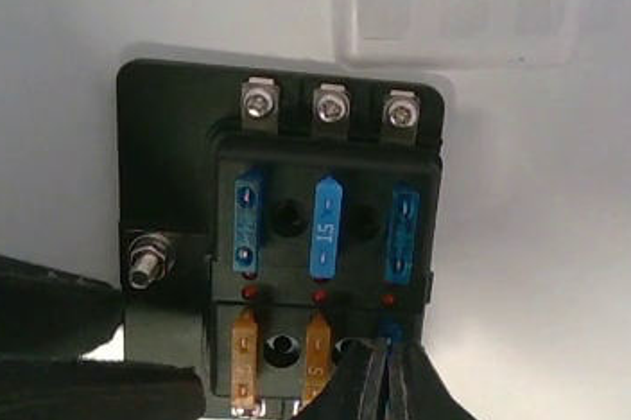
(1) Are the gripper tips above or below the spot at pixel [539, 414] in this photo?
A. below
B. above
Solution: B
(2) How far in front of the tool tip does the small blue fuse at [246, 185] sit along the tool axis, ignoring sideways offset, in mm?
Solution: 22 mm
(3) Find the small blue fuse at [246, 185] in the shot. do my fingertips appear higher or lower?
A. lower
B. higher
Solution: A
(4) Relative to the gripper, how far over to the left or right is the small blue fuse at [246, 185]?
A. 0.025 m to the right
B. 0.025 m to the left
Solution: B
